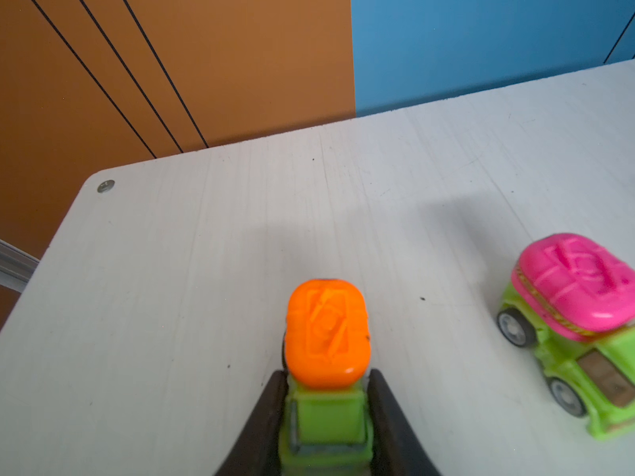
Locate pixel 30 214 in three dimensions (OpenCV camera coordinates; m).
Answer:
(-0.440, -0.034, 0.425)

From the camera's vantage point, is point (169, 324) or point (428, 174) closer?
point (169, 324)

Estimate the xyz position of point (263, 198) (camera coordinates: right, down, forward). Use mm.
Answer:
(-32, -22, 162)

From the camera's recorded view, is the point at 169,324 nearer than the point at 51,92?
Yes

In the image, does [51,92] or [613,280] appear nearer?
[613,280]

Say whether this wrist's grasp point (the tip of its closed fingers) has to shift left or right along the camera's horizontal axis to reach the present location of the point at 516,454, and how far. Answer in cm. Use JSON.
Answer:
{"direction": "right", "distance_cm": 6.0}

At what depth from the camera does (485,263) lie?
11.7 cm

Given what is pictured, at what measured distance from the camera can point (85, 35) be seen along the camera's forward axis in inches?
10.19

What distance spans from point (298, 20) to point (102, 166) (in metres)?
0.313

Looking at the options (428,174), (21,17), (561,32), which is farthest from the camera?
(561,32)

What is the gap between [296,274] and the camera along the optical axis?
131 millimetres

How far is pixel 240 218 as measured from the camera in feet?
0.513

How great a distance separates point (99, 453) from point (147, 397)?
0.070 ft

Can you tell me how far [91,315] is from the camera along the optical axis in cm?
13.8

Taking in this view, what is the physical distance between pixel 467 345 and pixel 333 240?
2.84 inches

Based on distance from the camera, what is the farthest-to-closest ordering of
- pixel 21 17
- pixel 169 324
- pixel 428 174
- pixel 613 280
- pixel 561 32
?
pixel 561 32 > pixel 21 17 > pixel 428 174 > pixel 169 324 > pixel 613 280

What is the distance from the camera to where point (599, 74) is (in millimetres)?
171

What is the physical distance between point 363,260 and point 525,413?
0.077 meters

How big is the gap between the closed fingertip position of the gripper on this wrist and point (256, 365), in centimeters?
3.2

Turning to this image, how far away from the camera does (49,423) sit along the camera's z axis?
113 millimetres

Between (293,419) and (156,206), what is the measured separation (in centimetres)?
15.3

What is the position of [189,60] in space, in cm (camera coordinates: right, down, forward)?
(-13.3, -17.4, 28.2)

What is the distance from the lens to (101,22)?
252 millimetres

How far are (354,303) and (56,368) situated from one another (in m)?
0.141

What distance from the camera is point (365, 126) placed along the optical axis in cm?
18.3

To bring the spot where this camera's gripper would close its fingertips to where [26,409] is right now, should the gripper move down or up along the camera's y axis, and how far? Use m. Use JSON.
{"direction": "down", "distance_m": 0.019}

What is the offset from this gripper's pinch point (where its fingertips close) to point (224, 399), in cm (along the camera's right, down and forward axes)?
(-3.9, 1.0, 1.2)
